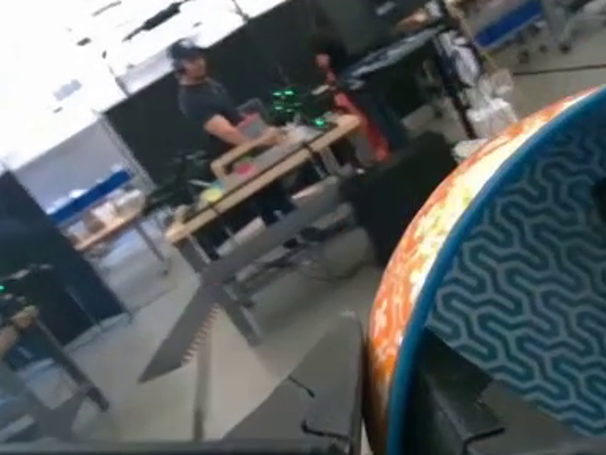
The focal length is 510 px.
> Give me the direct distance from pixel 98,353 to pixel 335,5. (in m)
2.88 meters
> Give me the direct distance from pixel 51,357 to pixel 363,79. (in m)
2.41 meters
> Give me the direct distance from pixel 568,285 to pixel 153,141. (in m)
3.14 meters
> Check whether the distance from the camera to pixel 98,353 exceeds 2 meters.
yes
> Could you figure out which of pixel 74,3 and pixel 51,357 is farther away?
pixel 74,3
